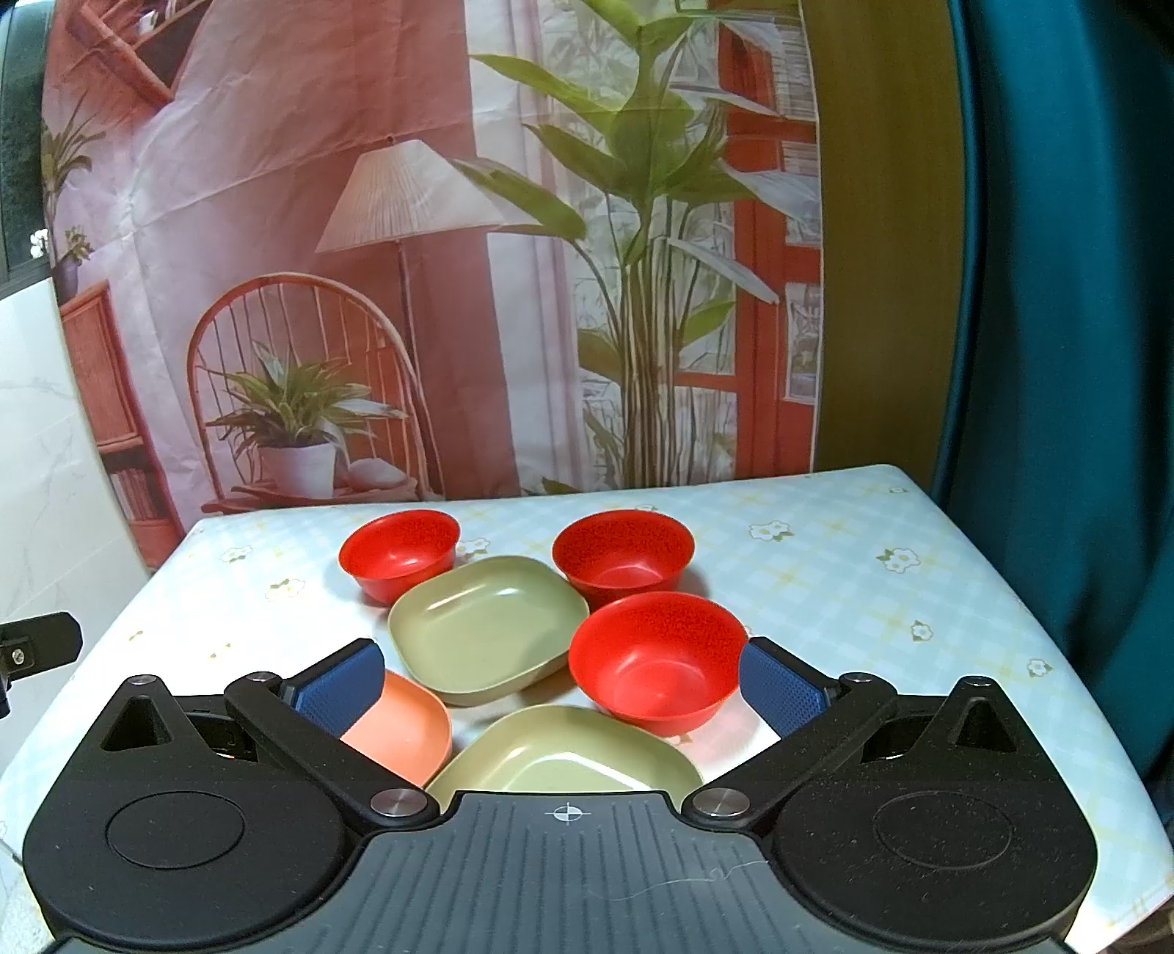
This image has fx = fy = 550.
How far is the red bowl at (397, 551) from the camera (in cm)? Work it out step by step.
Physical span ≈ 11.1 cm
Edges: (354, 577), (454, 519)
Span in the image = √((454 - 354)² + (577 - 519)²) = 116 px
Depth = focal length × physical span / span in the image = 550 × 11.1 / 116 = 52.6 cm
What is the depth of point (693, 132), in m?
0.487
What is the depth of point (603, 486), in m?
0.730
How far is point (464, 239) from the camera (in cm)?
58.0
